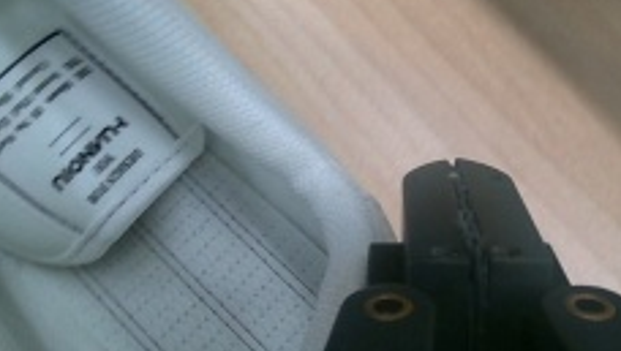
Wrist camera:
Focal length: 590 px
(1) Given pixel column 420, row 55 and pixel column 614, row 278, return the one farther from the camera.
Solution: pixel column 420, row 55
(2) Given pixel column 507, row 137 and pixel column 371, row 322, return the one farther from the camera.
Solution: pixel column 507, row 137
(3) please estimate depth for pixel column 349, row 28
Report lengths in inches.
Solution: 8.1 inches
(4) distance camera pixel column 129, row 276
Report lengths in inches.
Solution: 7.4 inches
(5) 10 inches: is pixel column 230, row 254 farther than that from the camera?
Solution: no
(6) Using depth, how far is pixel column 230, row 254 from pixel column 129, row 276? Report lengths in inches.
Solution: 1.2 inches
